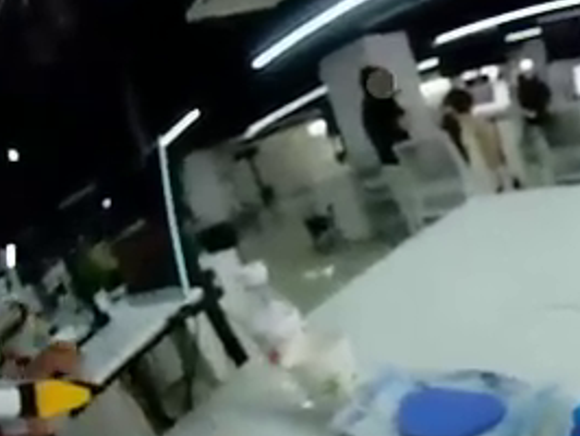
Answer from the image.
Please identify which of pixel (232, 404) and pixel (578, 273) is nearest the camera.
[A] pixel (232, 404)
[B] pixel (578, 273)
B

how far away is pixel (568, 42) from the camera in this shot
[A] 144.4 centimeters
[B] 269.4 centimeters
B

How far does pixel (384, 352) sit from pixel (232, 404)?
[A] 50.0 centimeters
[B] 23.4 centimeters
B

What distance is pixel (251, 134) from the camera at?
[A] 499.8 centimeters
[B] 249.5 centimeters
A

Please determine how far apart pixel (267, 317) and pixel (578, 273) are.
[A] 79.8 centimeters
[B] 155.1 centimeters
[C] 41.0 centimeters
C

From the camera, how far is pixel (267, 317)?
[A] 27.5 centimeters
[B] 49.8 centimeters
B

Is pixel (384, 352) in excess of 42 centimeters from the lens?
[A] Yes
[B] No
A

